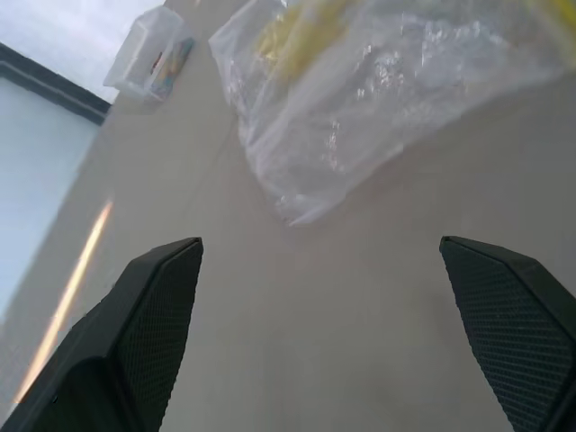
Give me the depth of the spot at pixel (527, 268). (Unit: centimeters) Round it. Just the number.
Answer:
7
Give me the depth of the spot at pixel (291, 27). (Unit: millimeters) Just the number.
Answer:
240
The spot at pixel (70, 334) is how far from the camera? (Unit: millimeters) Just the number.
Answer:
60
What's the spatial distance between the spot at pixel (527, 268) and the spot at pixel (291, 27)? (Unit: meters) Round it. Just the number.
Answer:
0.22
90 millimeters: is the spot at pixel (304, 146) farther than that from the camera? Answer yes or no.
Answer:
Yes
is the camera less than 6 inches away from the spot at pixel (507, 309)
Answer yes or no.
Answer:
Yes
